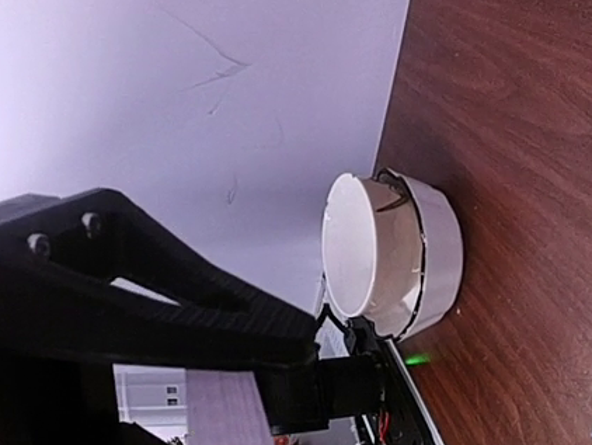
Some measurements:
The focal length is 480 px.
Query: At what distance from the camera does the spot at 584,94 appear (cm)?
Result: approx. 22.6 centimeters
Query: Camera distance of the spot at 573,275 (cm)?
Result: approx. 23.9 centimeters
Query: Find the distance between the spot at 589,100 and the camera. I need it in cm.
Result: approx. 22.2 centimeters
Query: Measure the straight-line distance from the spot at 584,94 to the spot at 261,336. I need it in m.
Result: approx. 0.234 meters
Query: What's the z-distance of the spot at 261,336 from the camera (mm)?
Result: approx. 91 millimeters
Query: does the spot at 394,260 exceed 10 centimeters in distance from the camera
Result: yes
